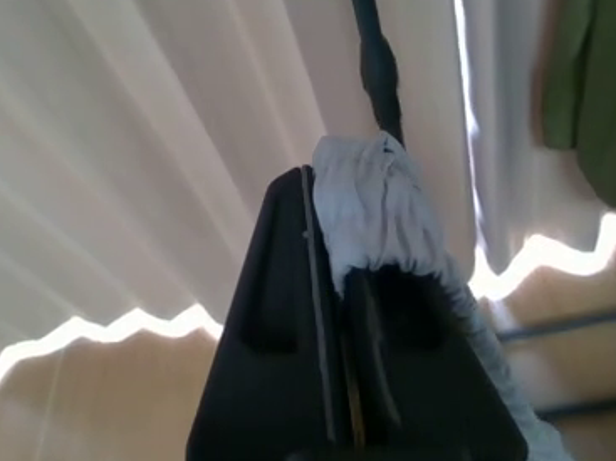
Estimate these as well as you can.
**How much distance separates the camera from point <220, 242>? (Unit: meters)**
1.115

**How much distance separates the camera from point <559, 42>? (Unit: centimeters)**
74.6

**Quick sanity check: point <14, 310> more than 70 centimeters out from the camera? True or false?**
true

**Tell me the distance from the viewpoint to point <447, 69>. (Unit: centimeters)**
80.2

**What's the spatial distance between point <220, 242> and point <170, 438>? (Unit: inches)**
20.0

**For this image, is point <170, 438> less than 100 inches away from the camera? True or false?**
true

